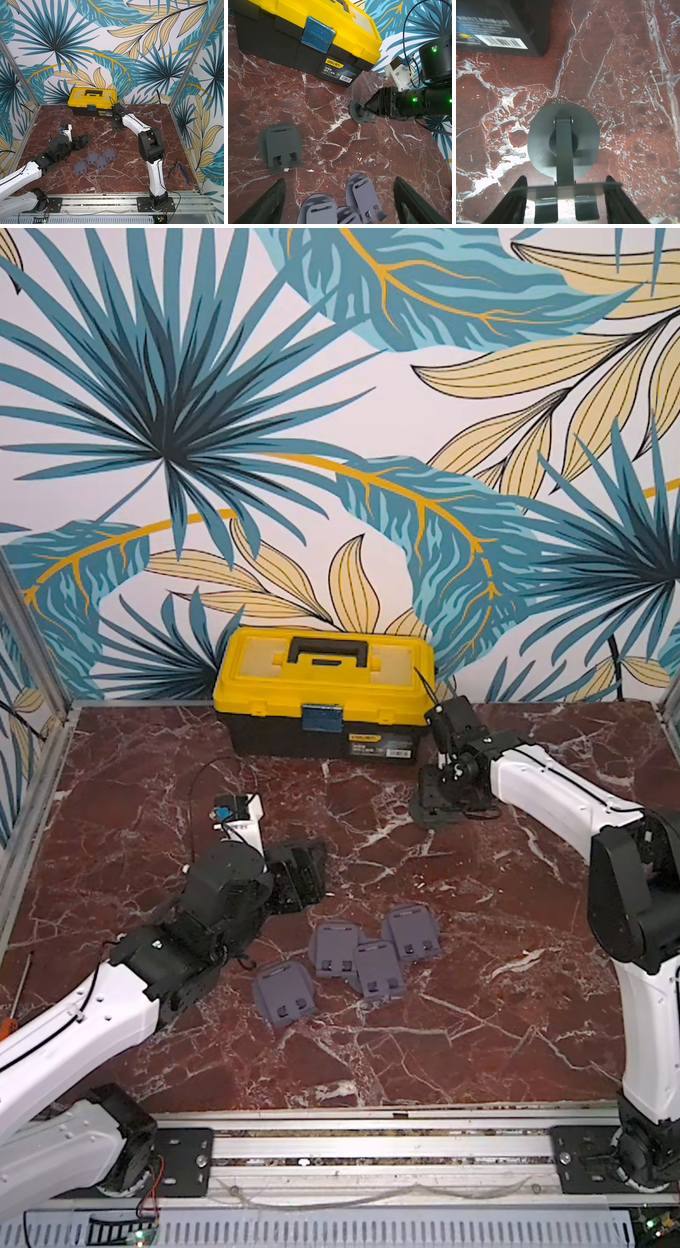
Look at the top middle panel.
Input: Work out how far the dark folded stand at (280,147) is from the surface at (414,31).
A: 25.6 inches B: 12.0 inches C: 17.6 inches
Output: A: 25.6 inches
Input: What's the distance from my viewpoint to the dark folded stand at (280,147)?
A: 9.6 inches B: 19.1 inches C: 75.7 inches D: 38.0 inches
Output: A: 9.6 inches
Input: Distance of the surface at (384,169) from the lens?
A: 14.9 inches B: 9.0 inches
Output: A: 14.9 inches
